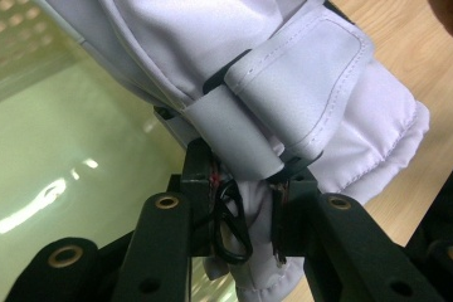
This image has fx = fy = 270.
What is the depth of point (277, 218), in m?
0.08
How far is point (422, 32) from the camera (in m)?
0.42
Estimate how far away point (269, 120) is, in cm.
7.4
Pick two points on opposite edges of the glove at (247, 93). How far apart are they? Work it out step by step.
True size ~ 7.1 cm
Edges: (179, 139), (352, 24)
Size in the image = sqrt((352 - 179)**2 + (139 - 24)**2) = 208 px
